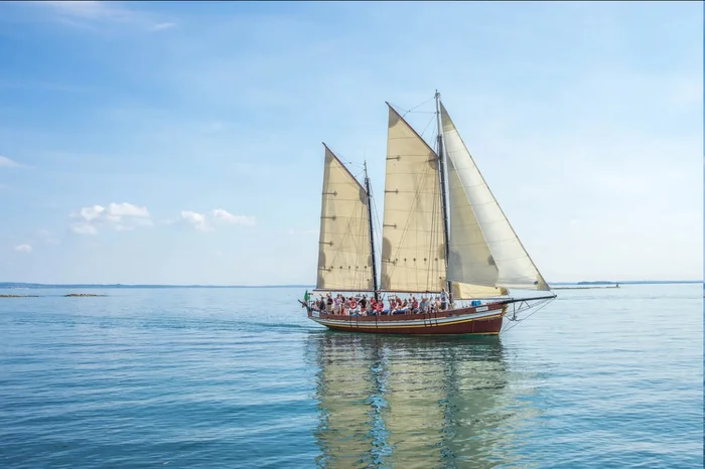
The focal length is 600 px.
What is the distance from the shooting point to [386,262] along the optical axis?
62.2 meters

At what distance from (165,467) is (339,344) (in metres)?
35.8

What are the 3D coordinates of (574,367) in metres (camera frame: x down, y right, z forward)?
(8.65, 14.40, 38.81)

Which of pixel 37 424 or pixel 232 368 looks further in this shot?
pixel 232 368

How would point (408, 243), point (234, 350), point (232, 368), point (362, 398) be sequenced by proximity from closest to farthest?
point (362, 398) → point (232, 368) → point (234, 350) → point (408, 243)

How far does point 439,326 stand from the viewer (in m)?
56.6

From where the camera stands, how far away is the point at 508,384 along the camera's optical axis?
32.7 meters

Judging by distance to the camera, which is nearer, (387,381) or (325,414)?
(325,414)

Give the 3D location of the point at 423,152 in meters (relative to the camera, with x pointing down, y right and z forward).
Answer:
(-8.16, 7.06, 59.50)

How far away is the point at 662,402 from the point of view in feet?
91.5

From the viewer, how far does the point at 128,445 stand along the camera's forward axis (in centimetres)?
2125

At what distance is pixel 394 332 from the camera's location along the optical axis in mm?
60031

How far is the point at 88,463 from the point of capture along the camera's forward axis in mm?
19312

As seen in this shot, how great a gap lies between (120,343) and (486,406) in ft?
131

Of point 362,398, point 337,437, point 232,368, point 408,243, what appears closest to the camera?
point 337,437

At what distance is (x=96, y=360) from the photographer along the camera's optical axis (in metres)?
43.5

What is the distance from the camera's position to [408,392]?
30.3 meters

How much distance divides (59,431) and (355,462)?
1202cm

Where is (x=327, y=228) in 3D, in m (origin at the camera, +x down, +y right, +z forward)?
(-0.63, -2.81, 68.12)

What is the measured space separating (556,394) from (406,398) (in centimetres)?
774

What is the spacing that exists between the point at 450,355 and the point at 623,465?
25.2 metres

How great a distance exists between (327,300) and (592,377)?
3809 centimetres

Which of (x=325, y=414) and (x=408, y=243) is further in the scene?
(x=408, y=243)
